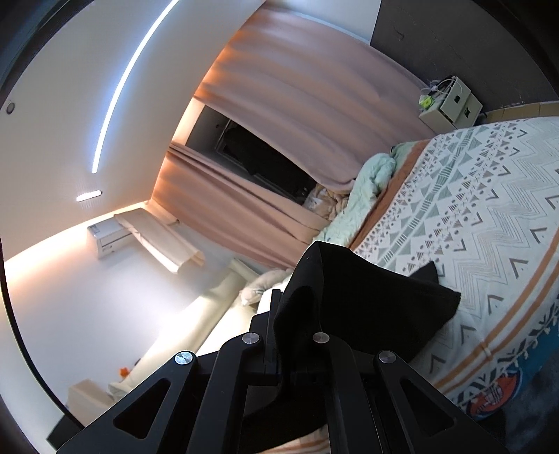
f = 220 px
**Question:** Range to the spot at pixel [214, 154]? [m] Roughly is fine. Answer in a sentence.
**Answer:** The scene depth at the spot at pixel [214, 154] is 2.4 metres.

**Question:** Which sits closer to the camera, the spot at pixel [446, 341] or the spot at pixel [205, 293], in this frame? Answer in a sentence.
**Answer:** Of the spot at pixel [446, 341] and the spot at pixel [205, 293], the one in front from the camera's view is the spot at pixel [446, 341].

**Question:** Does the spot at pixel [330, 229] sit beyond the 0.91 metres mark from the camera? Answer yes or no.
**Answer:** Yes.

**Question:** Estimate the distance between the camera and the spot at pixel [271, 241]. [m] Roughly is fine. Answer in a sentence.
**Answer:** In camera coordinates, the spot at pixel [271, 241] has a depth of 2.1 metres.

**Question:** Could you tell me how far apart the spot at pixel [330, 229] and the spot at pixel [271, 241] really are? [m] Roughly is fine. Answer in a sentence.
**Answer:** The direct distance between the spot at pixel [330, 229] and the spot at pixel [271, 241] works out to 0.6 metres.

